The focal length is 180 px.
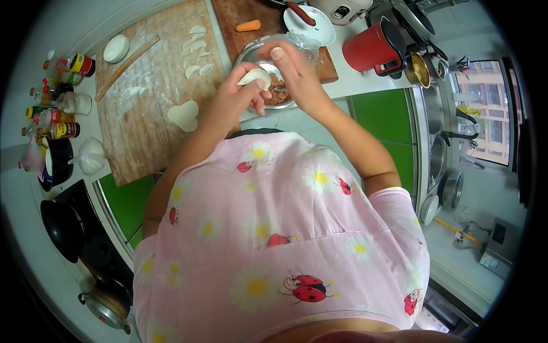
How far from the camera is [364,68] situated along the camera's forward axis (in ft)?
1.700

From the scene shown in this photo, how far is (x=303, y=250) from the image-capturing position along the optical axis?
0.168m

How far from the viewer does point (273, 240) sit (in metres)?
0.180

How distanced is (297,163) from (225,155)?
0.133m

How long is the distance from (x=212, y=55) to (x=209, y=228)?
483mm

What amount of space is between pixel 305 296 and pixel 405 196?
0.231 meters

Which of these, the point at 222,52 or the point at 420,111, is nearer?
the point at 222,52

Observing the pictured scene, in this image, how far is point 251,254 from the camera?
0.167m

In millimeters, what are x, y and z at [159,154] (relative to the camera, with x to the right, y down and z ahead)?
(-315, -26, 460)

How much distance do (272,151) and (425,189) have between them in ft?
3.483

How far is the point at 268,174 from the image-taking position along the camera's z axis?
288 mm

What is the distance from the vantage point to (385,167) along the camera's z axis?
0.905ft

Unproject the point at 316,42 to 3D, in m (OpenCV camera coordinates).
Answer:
(0.139, -0.320, 0.368)

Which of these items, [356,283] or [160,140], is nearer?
[356,283]

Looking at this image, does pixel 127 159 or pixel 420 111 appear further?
pixel 420 111

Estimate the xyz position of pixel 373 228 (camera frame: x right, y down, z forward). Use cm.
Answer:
(14.1, 8.4, 18.3)

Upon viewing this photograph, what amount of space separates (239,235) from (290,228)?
0.061m

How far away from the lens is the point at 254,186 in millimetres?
263

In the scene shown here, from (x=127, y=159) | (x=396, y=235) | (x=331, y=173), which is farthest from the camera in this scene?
(x=127, y=159)

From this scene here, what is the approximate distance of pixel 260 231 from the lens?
19.6cm

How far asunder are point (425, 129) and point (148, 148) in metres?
1.298

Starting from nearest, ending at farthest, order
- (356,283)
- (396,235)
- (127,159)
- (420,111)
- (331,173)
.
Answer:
1. (356,283)
2. (396,235)
3. (331,173)
4. (127,159)
5. (420,111)

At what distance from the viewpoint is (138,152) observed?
44.2 centimetres
